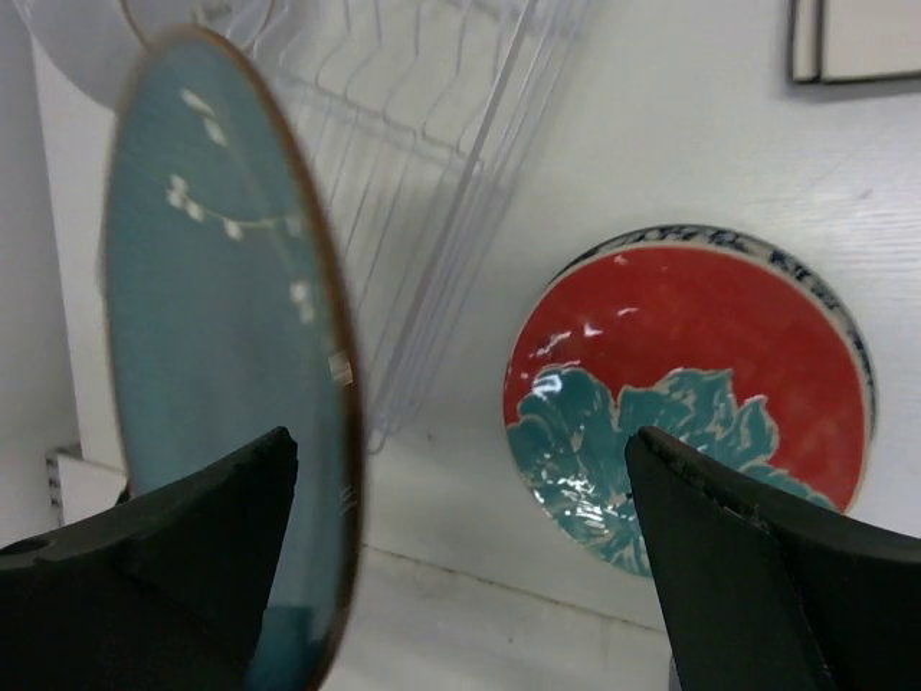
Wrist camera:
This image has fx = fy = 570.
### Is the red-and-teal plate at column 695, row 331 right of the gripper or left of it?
right

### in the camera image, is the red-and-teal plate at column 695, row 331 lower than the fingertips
no

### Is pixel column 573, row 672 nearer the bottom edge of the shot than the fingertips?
yes

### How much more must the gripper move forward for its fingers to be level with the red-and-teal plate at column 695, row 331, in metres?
0.147m

